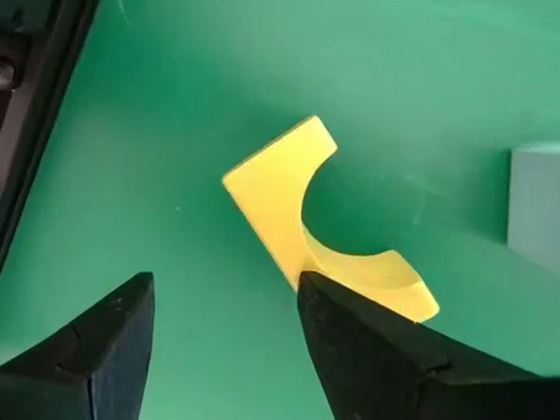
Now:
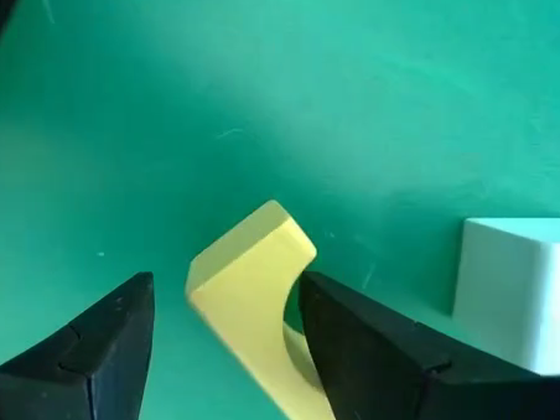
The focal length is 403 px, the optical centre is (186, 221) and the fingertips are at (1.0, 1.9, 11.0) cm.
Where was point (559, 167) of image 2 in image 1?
out of view
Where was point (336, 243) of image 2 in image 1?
[386, 184]
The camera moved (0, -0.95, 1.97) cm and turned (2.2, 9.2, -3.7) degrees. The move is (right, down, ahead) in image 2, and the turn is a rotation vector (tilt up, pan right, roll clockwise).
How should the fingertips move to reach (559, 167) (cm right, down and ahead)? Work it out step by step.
In image 1: out of view, so can't triangulate
Depth by eye: about 10.4 cm
Right of the camera: about 9.8 cm
Down from the camera: about -1.4 cm
Offset = (right, down, depth) - fingertips = (9.8, -1.4, 10.4) - (1.0, 1.9, 11.0) = (8.8, -3.3, -0.6) cm
Between the fingers? no
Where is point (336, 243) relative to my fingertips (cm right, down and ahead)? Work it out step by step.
In image 1: (386, 184)
Lens distortion: small
Corrected for the turn = (386, 184) rotated by (-2.2, -9.2, 3.7) degrees = (312, 212)
Disparity in y = 212 - 243 = -31 px
Pixels from centre = 212 - 221 = -9 px
Depth = (focal length * move down - pixels from centre * move ahead) / disparity = (403 * (-0.95) - (-9) * 1.97) / (-31) = (-382.85 - (-17.73)) / (-31) = -365.12 / (-31) = 11.8 cm
Right of the camera = (x - centre x) * depth / focal length = (336 - 186) * 11.8 / 403 = 4.4 cm
Down from the camera = (y - centre y) * depth / focal length = (243 - 221) * 11.8 / 403 = 0.6 cm
Offset = (right, down, depth) - fingertips = (4.4, 0.6, 11.8) - (1.0, 1.9, 11.0) = (3.4, -1.3, 0.8) cm
Between the fingers? maybe
